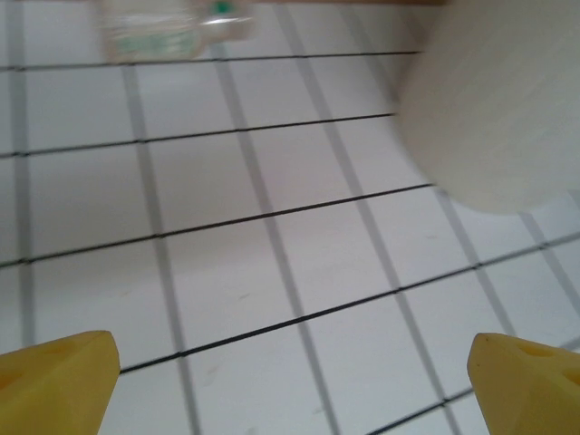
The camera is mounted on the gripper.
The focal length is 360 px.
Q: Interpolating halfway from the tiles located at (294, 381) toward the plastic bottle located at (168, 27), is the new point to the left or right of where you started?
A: Left.
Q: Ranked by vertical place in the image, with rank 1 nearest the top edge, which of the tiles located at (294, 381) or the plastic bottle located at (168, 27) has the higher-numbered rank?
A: The tiles.
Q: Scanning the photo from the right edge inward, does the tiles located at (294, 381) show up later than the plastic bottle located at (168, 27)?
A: No.
